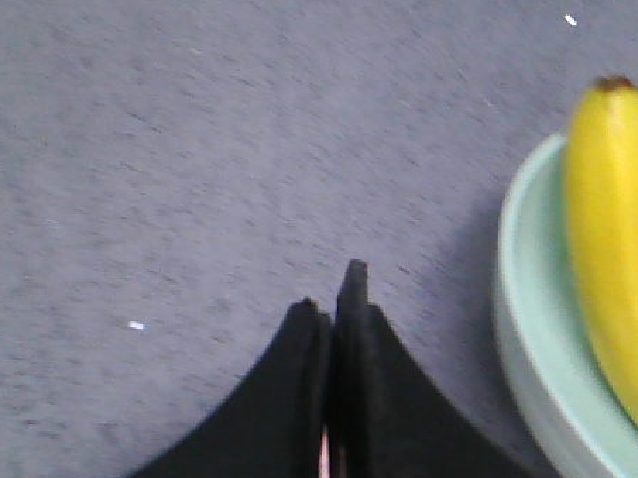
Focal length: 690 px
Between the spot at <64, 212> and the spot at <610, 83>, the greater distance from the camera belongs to the spot at <64, 212>.
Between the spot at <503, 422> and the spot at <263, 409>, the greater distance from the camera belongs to the spot at <503, 422>.
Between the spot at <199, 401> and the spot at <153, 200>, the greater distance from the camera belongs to the spot at <153, 200>.
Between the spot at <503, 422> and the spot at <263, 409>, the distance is 26.5 cm.
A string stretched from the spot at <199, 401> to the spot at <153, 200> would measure 11.2 cm.
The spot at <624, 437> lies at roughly 31.0 cm from the camera.
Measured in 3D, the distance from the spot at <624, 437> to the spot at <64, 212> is 28.8 cm.
